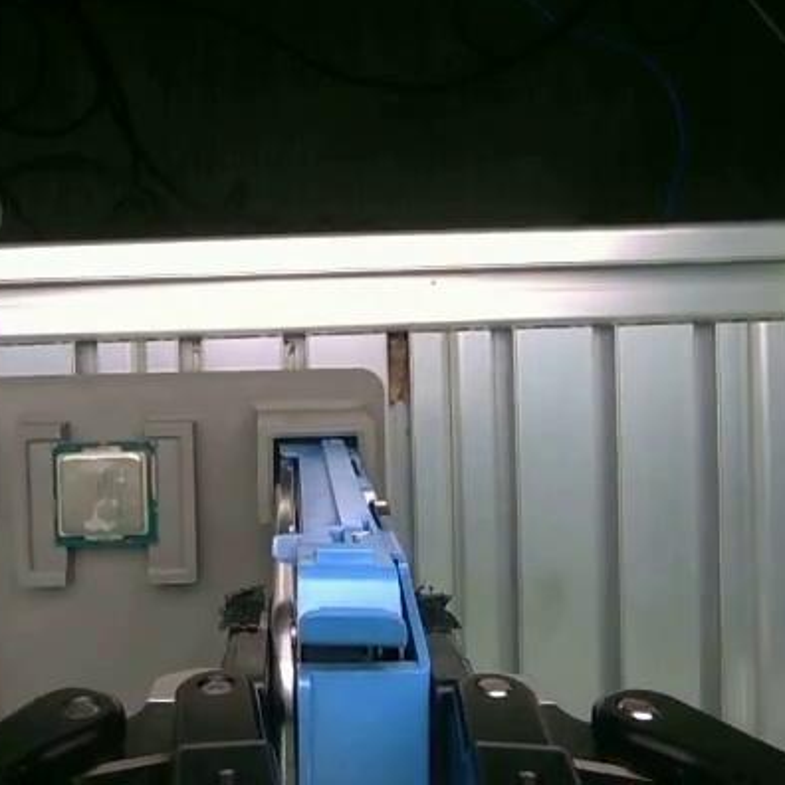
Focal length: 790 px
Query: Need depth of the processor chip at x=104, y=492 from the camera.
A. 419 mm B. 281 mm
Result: B. 281 mm
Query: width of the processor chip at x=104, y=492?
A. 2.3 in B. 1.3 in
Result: B. 1.3 in
